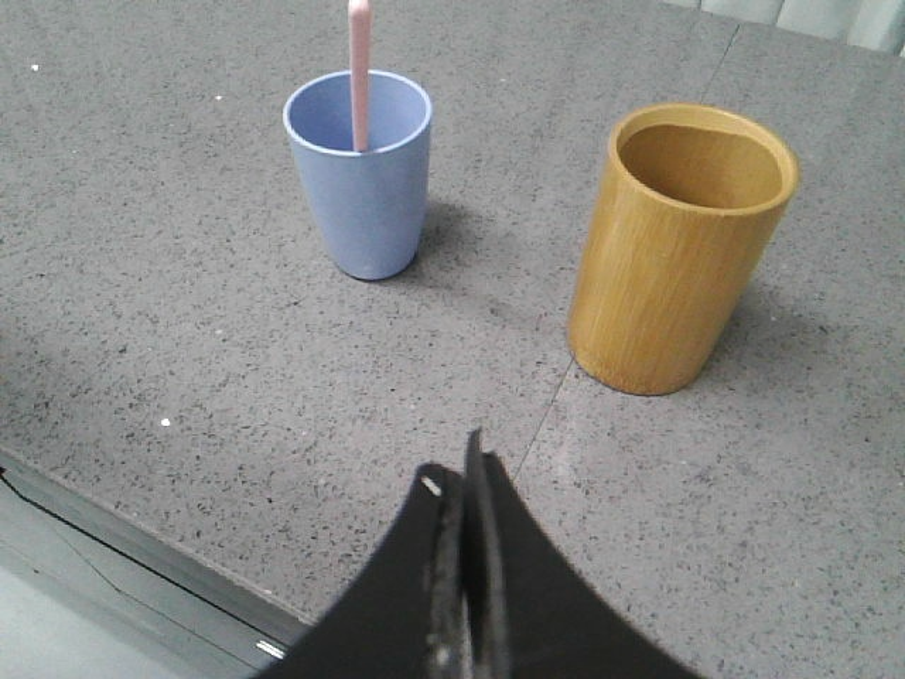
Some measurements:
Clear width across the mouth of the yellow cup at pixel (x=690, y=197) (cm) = 7.4
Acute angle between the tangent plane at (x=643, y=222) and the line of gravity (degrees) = 1
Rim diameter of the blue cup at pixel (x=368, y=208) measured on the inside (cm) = 7.2
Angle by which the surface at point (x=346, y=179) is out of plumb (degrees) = 6
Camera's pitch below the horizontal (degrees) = 51
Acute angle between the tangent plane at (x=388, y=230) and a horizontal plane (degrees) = 83
